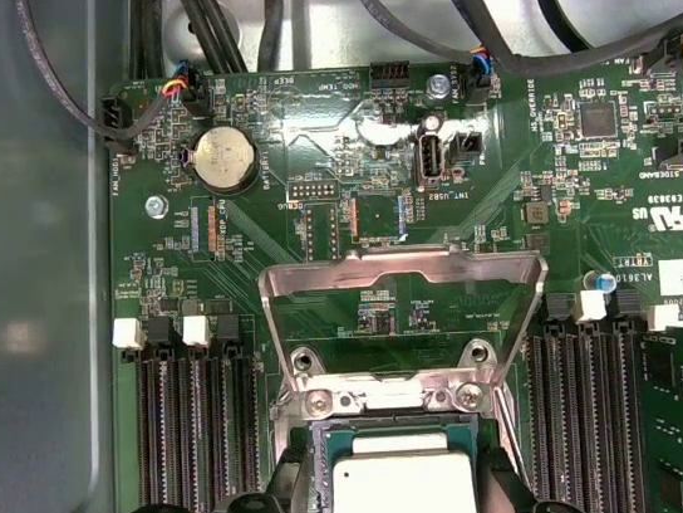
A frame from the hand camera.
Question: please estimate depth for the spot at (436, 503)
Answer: 14.4 cm.

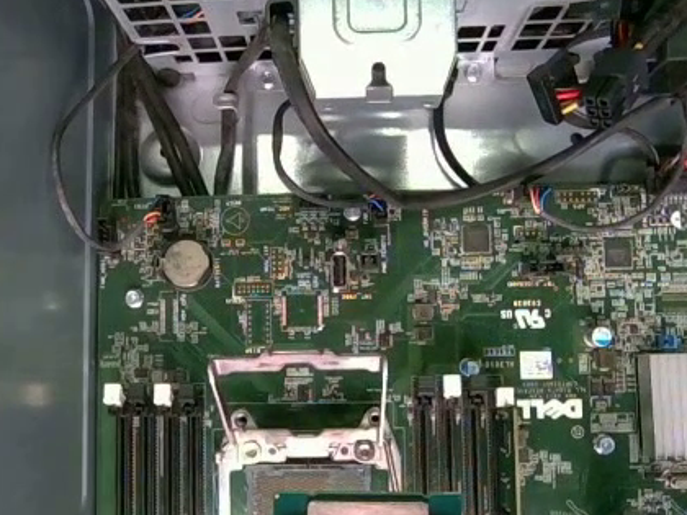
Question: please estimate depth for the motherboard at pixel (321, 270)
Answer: 27.6 cm.

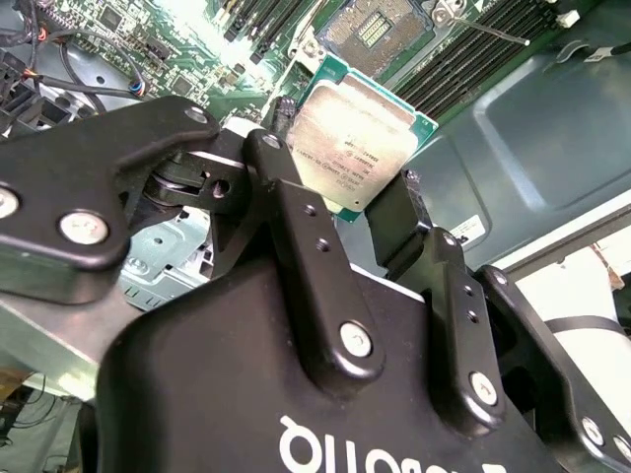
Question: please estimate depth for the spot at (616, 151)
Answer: 18.9 cm.

